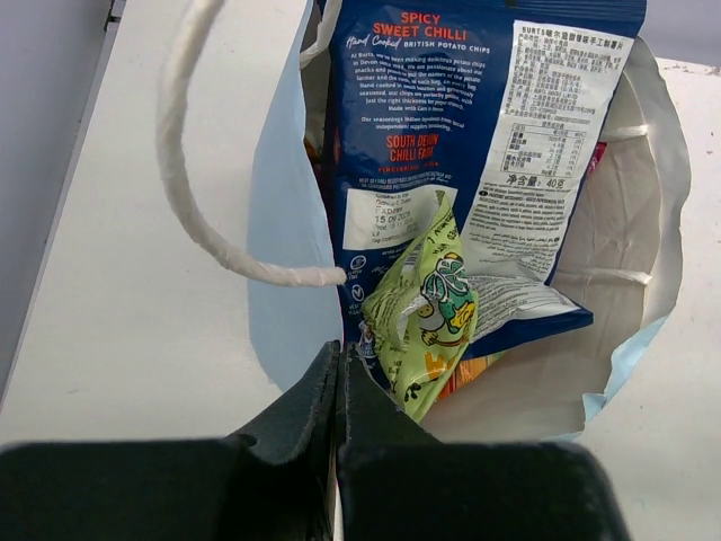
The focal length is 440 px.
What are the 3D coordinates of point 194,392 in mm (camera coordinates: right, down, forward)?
(-142, 97, 358)

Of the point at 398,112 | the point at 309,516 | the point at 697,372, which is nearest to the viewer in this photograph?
the point at 309,516

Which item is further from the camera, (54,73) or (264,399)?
(54,73)

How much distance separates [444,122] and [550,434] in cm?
15.7

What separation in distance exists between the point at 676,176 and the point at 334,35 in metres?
0.17

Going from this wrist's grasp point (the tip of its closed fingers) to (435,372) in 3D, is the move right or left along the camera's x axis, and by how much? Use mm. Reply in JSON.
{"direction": "right", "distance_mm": 34}

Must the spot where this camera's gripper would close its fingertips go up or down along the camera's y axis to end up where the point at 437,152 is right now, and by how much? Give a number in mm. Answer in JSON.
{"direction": "up", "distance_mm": 75}

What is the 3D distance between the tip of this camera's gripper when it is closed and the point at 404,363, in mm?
34

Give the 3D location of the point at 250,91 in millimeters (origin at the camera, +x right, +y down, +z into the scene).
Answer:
(-116, -180, 431)

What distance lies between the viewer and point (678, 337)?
0.41 m

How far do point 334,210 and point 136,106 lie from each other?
1.124 feet

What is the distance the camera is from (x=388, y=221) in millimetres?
182

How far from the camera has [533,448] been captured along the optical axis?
1.32 inches

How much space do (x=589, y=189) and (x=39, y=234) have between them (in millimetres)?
441

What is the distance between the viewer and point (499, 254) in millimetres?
210

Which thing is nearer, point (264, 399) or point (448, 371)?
point (448, 371)

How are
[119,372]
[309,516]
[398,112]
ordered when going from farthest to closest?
[119,372]
[398,112]
[309,516]

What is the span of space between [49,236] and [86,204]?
4.1cm

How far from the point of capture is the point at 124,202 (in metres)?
0.39

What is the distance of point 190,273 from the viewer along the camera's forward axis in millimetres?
382

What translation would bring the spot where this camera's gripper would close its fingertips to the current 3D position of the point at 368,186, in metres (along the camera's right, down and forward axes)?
(0.009, -0.059, 0.027)

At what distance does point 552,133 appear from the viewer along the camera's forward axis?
191 millimetres

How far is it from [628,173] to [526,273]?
75 mm

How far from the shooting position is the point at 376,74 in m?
0.17

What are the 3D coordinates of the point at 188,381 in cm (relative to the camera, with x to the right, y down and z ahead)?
(-14.8, 8.8, 36.0)

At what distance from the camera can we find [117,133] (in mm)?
406
